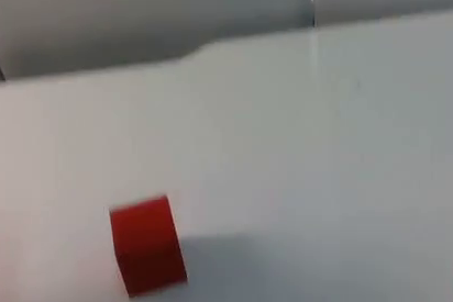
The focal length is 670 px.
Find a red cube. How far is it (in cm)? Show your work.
Pixel: (147, 249)
Edge pixels: (135, 204), (157, 288)
Apparent span = sqrt((157 - 135)^2 + (288 - 204)^2) = 87 px
True span ≈ 6.9 cm
Depth = focal length * true span / apparent span = 670 * 6.9 / 87 = 53.1 cm
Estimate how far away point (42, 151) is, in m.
0.703
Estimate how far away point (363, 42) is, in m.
0.799
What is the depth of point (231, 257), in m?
0.561
